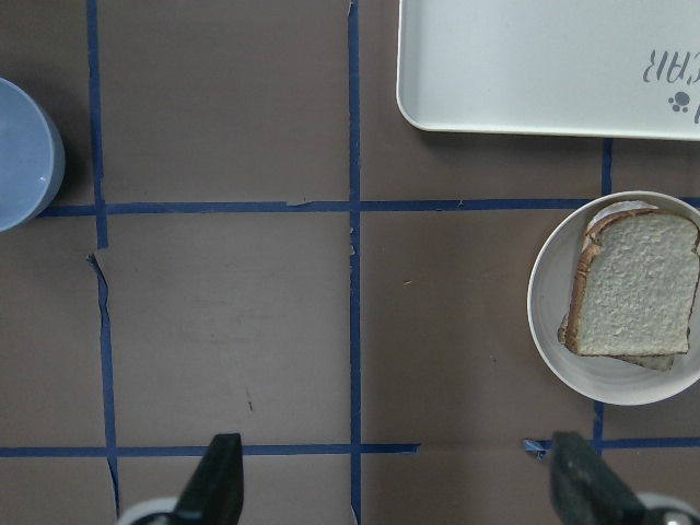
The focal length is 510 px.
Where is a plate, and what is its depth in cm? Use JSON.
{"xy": [614, 382], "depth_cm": 48.5}
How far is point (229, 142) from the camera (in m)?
0.475
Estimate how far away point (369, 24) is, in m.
0.467
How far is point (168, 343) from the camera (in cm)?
48.9
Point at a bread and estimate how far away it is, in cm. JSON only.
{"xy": [638, 270], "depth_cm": 44.3}
